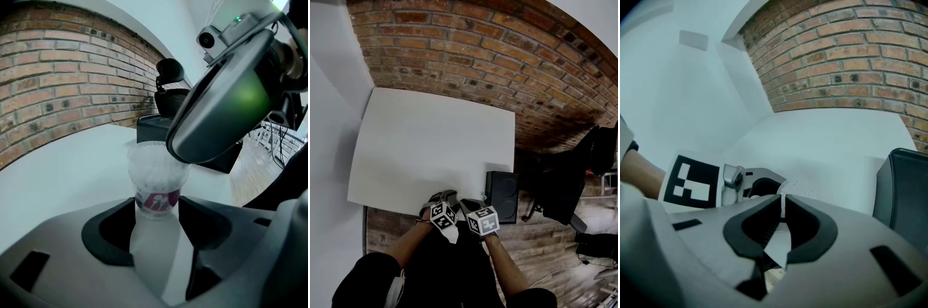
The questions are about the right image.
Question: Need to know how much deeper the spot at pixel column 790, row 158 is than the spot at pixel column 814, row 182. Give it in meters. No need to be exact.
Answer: My estimate is 0.09 meters.

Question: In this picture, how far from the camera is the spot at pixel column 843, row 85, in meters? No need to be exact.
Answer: Roughly 0.28 meters.

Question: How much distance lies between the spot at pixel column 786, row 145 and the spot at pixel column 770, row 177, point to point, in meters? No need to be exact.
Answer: Close to 0.19 meters.

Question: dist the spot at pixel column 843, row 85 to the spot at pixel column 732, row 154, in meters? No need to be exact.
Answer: approx 0.66 meters

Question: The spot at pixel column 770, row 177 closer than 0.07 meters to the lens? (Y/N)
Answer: N

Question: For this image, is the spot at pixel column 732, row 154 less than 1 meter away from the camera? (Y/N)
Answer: Y

